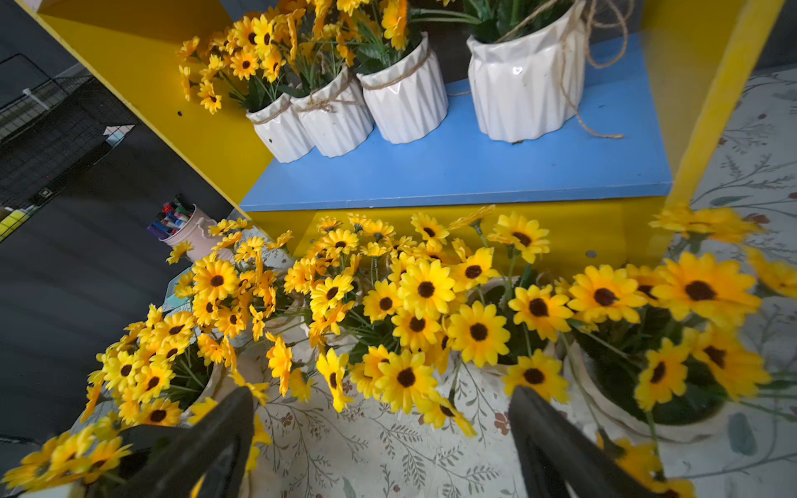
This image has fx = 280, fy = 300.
gripper line to the white ribbed pot at (516, 75), vertical (wrist cam): 0.10 m up
the blue board at (455, 167) sideways correction: 0.07 m right
fingertip distance (the sunflower at (704, 287)): 0.17 m
Image up/down needed from the tool axis for the blue board at (455, 167): Up
L/R of the white ribbed pot at (516, 75) w.r.t. gripper: Right
